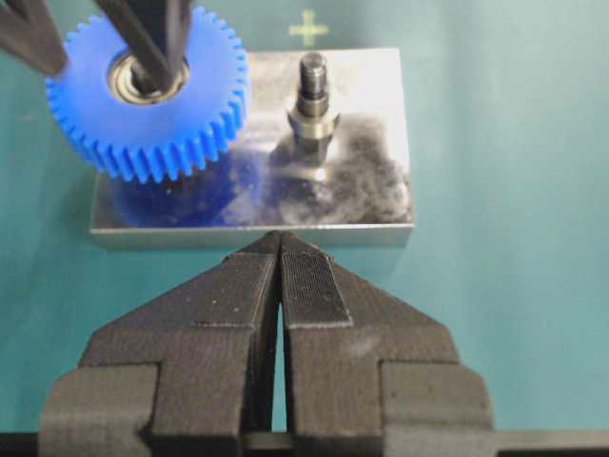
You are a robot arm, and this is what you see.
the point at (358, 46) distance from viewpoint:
33.8 cm.
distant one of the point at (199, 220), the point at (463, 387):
The point at (199, 220).
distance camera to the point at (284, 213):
27.5 cm.
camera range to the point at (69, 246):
29.9 cm.
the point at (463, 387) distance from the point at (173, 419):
3.5 cm.
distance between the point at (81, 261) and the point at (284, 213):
10.4 cm.
